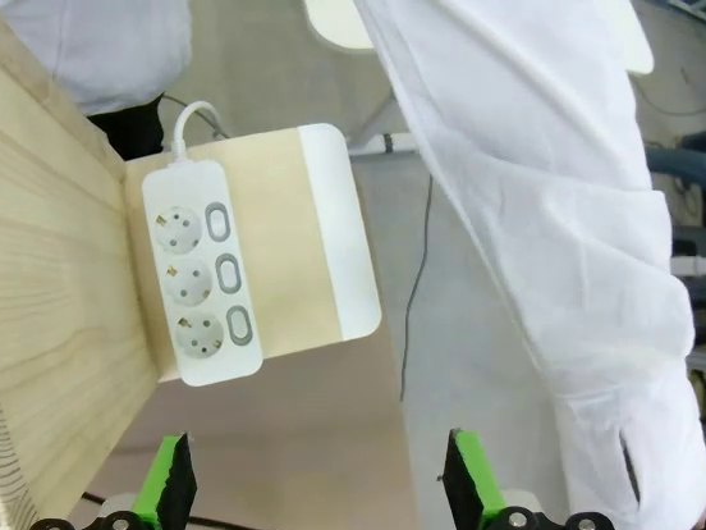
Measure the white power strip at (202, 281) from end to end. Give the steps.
Physical size: about 17.8 cm
Opposite edges: (178, 162), (223, 380)
Size in pixels = sqrt((223 - 178)^2 + (380 - 162)^2) = 223 px
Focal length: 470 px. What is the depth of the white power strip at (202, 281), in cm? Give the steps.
Distance = focal length * physical size / size in pixels = 470 * 17.8 / 223 = 37.5 cm
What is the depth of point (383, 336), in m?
0.48
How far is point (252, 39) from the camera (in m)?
1.30
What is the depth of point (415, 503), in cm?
49.8
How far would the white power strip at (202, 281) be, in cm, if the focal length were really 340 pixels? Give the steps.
Distance = focal length * physical size / size in pixels = 340 * 17.8 / 223 = 27.1 cm
